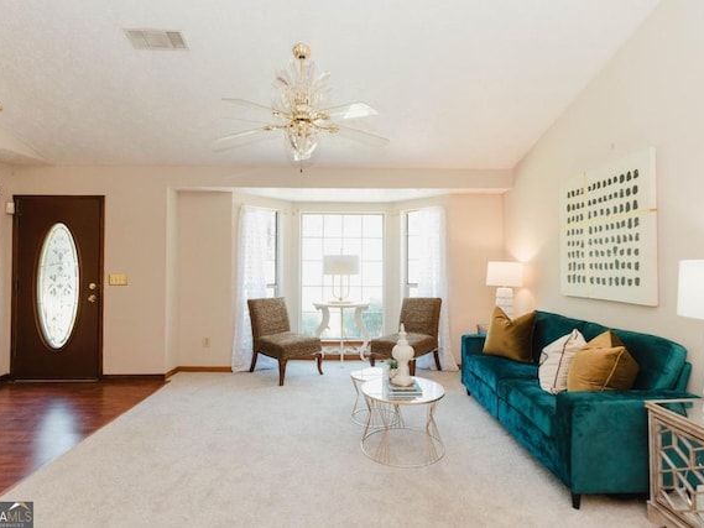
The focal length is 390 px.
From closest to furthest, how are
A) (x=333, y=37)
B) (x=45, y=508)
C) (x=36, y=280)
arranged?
(x=45, y=508) → (x=333, y=37) → (x=36, y=280)

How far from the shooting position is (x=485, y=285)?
16.2ft

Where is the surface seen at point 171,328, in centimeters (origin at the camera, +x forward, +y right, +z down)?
(462, -215, 77)

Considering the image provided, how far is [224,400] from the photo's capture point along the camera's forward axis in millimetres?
3742

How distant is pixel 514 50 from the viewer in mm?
2867

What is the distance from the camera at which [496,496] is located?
2.17 m

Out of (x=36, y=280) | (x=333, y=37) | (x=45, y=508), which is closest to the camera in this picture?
(x=45, y=508)

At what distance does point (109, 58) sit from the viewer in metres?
2.92

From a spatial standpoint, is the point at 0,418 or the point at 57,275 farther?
the point at 57,275

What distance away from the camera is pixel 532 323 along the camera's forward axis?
360cm

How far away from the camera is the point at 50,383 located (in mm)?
4284

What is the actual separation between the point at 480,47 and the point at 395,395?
8.39 ft

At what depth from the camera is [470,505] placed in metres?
2.09

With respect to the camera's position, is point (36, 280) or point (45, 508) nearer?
point (45, 508)

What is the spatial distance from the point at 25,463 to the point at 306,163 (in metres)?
3.52

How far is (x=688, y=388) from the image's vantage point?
226 cm

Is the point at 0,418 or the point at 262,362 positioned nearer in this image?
the point at 0,418

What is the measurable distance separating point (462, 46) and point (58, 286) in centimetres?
485

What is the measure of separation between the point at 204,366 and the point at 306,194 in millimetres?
2496

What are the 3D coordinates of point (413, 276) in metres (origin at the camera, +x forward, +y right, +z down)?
(5.38, 0.86, 0.17)

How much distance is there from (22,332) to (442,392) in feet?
15.4

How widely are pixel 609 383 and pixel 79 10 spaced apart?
4040 millimetres

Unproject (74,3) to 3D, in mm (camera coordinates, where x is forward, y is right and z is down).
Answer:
(2482, -1776, -1672)
